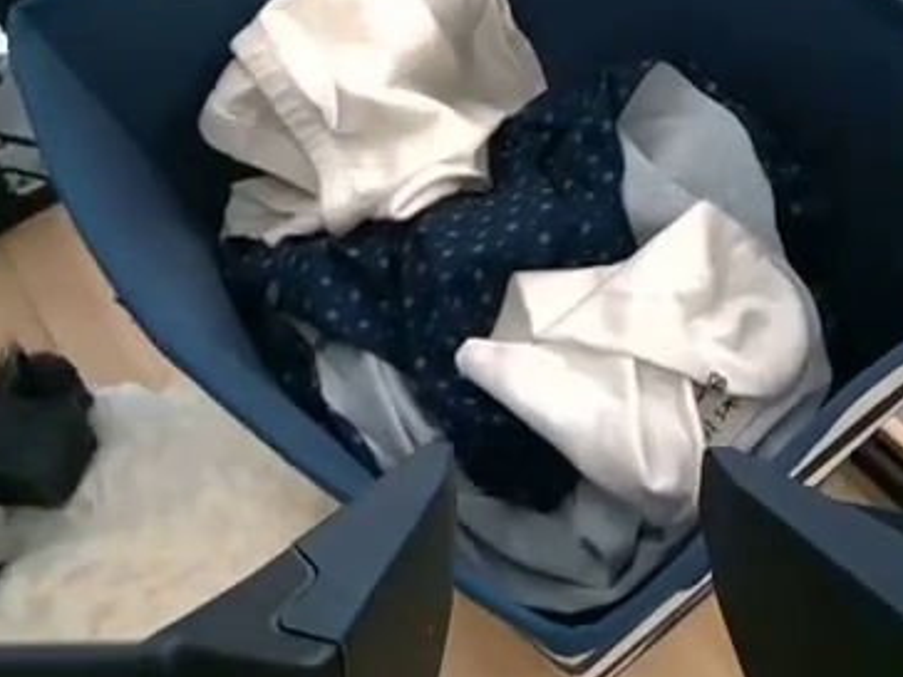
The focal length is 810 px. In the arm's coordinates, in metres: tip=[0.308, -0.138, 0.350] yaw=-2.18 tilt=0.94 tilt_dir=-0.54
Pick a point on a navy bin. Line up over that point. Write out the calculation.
Navy bin: pixel (100, 117)
Spot straight below the gripper: (589, 655)
Gap right in the picture ≈ -0.219 m
Gap up in the picture ≈ 0.254 m
Picture right, in the arm's axes = (cos(yaw), sin(yaw)) = (cos(-2.18), sin(-2.18)) = (-0.572, -0.820)
Picture up, in the arm's axes = (-sin(yaw), cos(yaw)) = (0.820, -0.572)
Move = gap right * picture right + gap up * picture up = -0.219 * (-0.572, -0.820) + 0.254 * (0.820, -0.572) = (0.334, 0.034) m
Target = tip + move = (0.308, -0.138) + (0.334, 0.034) = (0.642, -0.104) m
Length of the move = sqrt(0.334^2 + 0.034^2) = 0.336 m
Lined up already (within 0.02 m)? 0.336 >= 0.02, so no
